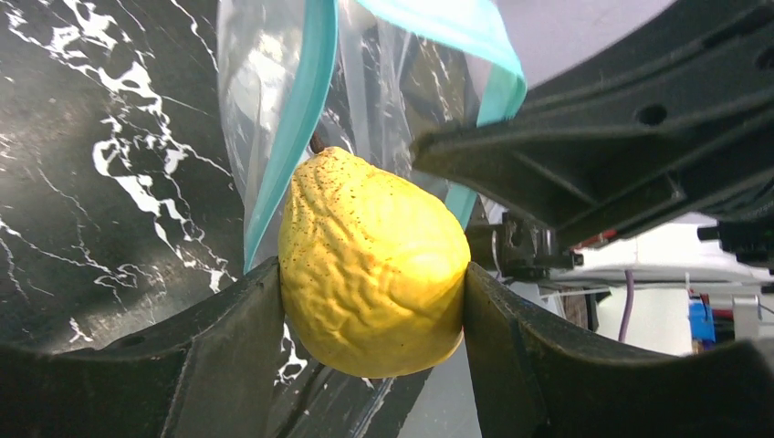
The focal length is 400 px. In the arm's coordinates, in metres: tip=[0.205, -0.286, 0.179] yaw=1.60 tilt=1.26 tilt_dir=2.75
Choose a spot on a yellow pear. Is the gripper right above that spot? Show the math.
Yellow pear: at (371, 264)
Going straight down, the gripper lands at: (173, 278)
Error right in the image ≈ -0.028 m (measured in the arm's xy plane; from this camera angle, the point appears right of the landing spot)
Error up in the image ≈ 0.000 m
Image right, in the arm's axes = (cos(yaw), sin(yaw)) = (cos(1.60), sin(1.60)) = (-0.029, 1.000)
Image up, in the arm's axes = (-sin(yaw), cos(yaw)) = (-1.000, -0.029)
Move = error right × image right + error up × image up = -0.028 × (-0.029, 1.000) + 0.000 × (-1.000, -0.029) = (0.001, -0.028) m
New position = tip + move = (0.205, -0.286) + (0.001, -0.028) = (0.206, -0.314) m
Distance to move = √(0.001² + (-0.028)²) = 0.028 m
Lined up (within 0.02 m)? 0.028 ≥ 0.02, so no
